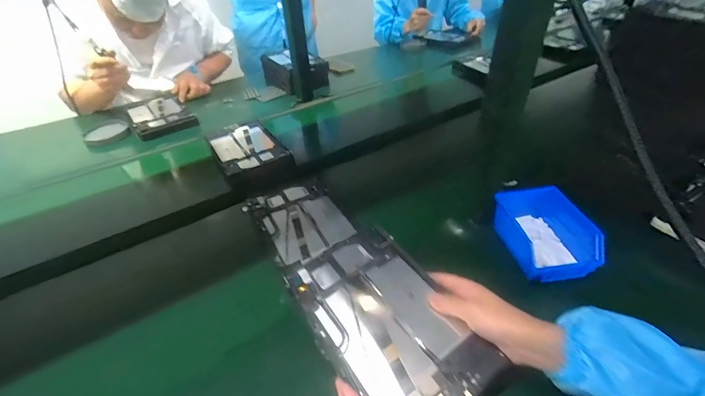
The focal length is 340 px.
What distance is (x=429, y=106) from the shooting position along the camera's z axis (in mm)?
1687

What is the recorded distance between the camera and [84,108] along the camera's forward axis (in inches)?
41.06

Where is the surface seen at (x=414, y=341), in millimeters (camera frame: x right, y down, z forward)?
(68, 160, 371)

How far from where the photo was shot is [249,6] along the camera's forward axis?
1.40 m

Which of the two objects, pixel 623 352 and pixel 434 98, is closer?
pixel 623 352

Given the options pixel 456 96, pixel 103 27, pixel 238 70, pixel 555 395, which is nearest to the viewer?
pixel 555 395

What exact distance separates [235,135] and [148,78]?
553 millimetres

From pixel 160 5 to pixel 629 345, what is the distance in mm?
1244

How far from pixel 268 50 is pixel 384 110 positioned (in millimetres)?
651

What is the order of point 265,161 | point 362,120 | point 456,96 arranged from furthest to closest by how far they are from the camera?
1. point 362,120
2. point 456,96
3. point 265,161

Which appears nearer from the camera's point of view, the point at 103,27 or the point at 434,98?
the point at 103,27

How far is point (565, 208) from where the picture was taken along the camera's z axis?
0.53 m

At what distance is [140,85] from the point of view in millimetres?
1165

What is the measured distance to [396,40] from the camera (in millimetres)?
1515

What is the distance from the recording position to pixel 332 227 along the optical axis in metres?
0.59

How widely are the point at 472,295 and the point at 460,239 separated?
0.21m

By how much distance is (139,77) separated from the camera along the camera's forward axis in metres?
1.16

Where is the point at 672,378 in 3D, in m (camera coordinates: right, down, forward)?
(0.283, 0.161, 0.295)

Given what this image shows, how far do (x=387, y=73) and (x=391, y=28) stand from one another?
20.2 centimetres

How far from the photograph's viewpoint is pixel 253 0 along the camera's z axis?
1386mm

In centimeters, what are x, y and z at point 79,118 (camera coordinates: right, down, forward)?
(-88.8, -25.8, 109.4)

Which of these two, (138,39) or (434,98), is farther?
(434,98)

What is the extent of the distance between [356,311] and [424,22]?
4.425ft
